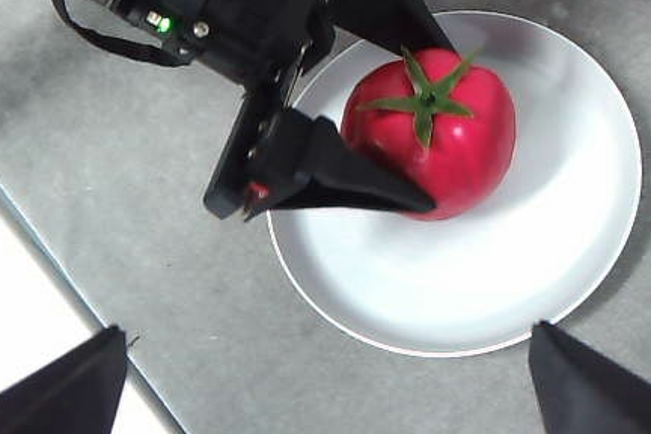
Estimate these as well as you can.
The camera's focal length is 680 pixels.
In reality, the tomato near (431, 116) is 6.1 centimeters wide.
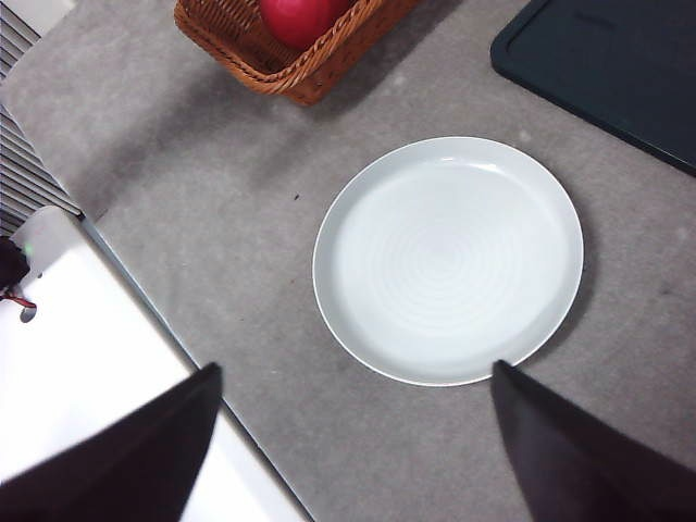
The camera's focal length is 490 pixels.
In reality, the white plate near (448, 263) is 18.3 centimeters wide.
